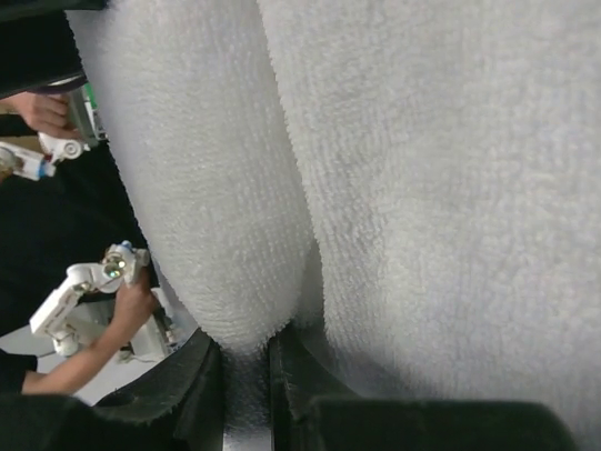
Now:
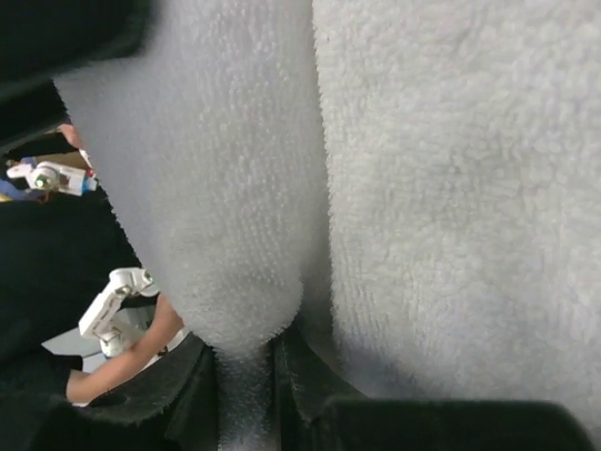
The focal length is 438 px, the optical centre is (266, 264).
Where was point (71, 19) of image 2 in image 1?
out of view
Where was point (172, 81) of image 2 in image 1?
out of view
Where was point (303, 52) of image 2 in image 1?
out of view
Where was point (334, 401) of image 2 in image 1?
on the gripper
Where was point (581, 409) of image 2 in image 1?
out of view
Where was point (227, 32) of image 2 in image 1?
out of view
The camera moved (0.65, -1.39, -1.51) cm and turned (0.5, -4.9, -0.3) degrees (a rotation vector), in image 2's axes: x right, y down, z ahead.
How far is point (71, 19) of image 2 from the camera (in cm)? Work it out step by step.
Match in image 1: out of view, so can't triangulate
Depth ≈ 8.3 cm
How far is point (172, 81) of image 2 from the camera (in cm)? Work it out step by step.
Match in image 1: out of view, so can't triangulate
Depth ≈ 9.2 cm
